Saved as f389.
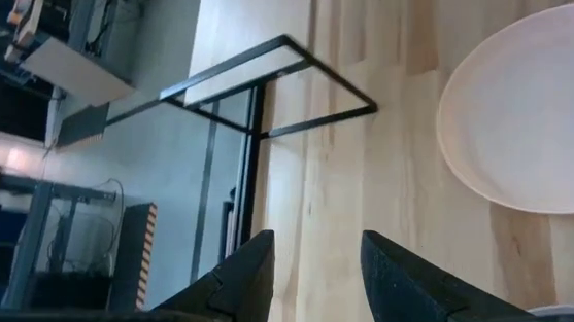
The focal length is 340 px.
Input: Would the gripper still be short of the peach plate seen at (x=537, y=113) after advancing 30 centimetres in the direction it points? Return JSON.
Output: {"value": false}
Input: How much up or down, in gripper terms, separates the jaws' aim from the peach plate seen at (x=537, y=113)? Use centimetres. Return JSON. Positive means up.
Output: {"up_cm": 1.6}
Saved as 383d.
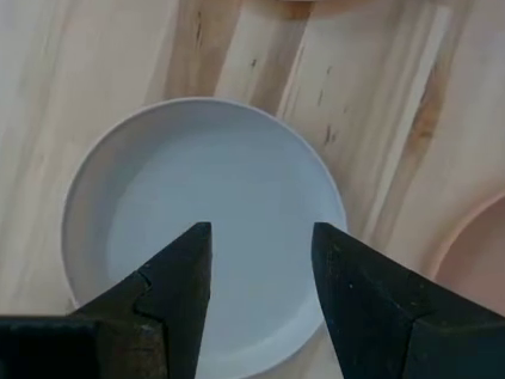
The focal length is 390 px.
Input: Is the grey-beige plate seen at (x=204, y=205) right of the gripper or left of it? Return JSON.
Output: {"value": "left"}
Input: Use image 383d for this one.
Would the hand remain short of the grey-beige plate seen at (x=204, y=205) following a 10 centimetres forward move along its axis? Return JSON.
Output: {"value": true}
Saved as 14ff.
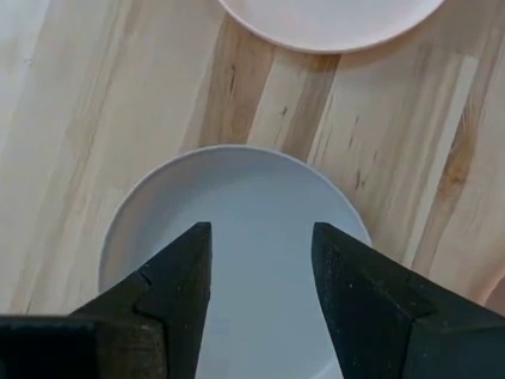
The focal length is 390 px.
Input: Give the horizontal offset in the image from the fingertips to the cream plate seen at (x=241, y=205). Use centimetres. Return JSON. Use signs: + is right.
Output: {"right_cm": -0.4}
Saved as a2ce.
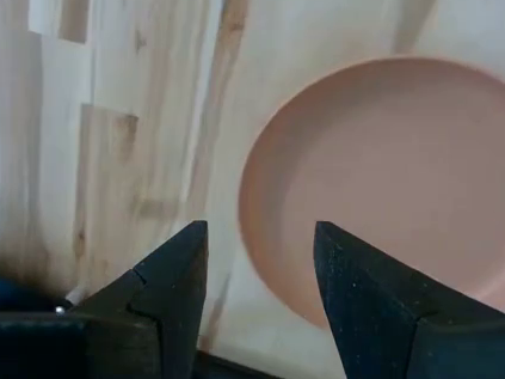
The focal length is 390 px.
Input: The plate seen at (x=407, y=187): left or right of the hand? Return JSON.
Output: {"value": "right"}
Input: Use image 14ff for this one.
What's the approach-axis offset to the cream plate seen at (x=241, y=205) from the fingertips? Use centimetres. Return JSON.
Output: {"value_cm": 15.2}
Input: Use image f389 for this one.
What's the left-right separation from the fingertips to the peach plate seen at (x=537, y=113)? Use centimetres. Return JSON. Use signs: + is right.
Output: {"right_cm": 21.5}
